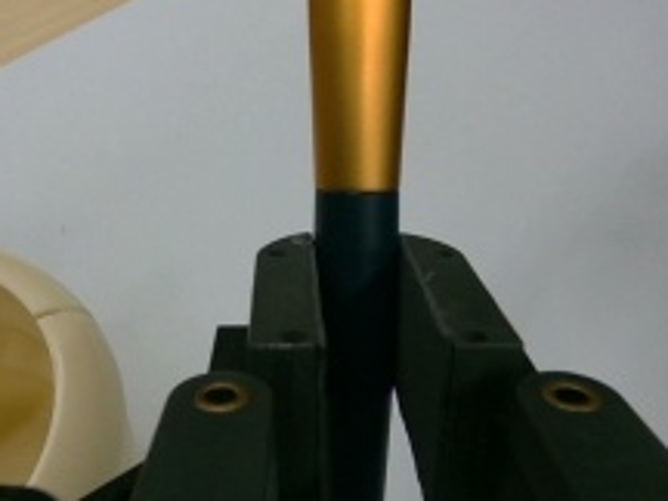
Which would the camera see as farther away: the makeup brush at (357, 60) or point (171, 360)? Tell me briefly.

point (171, 360)

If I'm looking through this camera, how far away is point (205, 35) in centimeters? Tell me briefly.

Close to 37.4 cm.

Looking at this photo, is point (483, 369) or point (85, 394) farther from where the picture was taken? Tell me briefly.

Probably point (85, 394).

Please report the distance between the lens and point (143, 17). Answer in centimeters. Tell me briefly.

Close to 37.6 cm.

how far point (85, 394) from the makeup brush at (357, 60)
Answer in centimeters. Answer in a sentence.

They're about 10.2 cm apart.

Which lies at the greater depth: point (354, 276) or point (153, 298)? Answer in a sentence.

I think point (153, 298).

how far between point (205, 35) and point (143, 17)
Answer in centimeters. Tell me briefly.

Looks like 3.8 cm.

